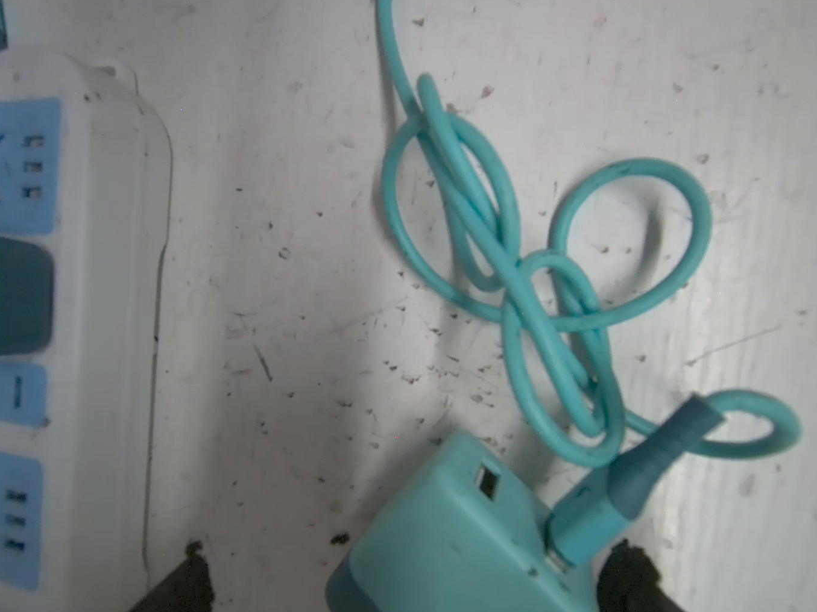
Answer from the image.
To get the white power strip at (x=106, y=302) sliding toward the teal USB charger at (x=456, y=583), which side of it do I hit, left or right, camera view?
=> left
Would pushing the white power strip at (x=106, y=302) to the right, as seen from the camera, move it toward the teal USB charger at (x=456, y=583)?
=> yes
